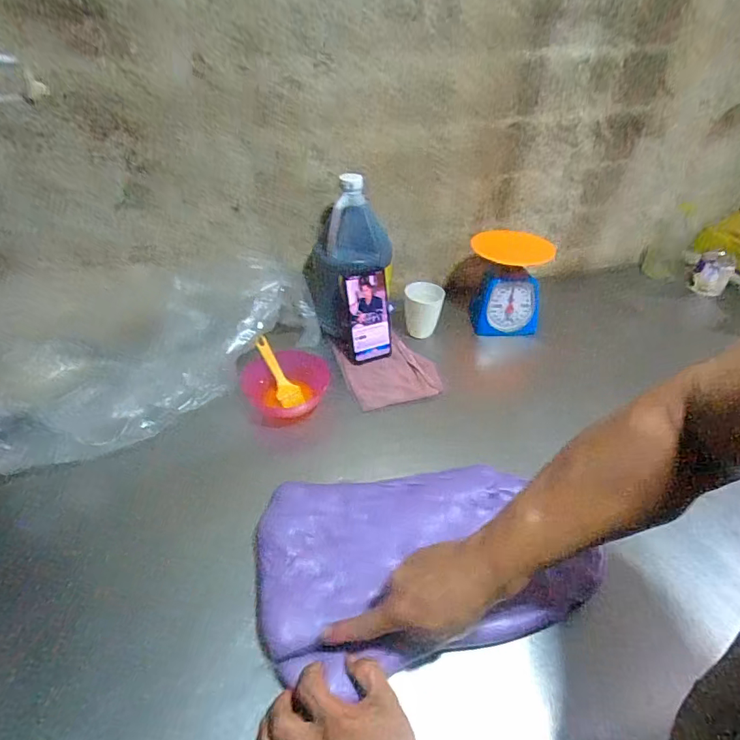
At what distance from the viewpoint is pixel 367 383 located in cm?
79.8

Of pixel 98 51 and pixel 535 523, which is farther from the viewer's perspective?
pixel 98 51

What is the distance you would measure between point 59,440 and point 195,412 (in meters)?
0.175

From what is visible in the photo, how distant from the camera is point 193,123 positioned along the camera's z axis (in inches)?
27.55

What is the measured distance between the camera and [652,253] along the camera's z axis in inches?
47.09

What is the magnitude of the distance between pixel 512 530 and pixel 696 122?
1073 millimetres

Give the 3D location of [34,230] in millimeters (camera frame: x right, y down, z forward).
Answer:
(-539, -224, 737)

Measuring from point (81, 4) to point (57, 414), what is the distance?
0.528 meters

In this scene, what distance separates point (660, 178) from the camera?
3.536 ft

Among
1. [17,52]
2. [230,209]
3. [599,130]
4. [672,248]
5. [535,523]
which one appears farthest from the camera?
[672,248]

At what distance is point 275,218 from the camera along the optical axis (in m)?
0.851

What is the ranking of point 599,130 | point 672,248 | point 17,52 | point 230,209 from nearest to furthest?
point 17,52
point 230,209
point 599,130
point 672,248

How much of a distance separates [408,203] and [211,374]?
567mm

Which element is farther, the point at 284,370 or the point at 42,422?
the point at 284,370

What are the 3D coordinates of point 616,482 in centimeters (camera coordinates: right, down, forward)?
(20.6, 9.4, 38.2)

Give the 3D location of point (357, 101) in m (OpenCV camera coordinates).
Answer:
(-0.021, -0.433, 0.739)

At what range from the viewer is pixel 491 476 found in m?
0.636

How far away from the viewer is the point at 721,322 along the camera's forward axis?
1.029 meters

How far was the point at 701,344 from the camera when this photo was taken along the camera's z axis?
101.6 centimetres

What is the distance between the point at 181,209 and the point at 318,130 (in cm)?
26.9

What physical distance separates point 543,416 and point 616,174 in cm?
62.0

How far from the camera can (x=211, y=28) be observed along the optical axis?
0.623 meters

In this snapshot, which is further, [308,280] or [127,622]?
[308,280]
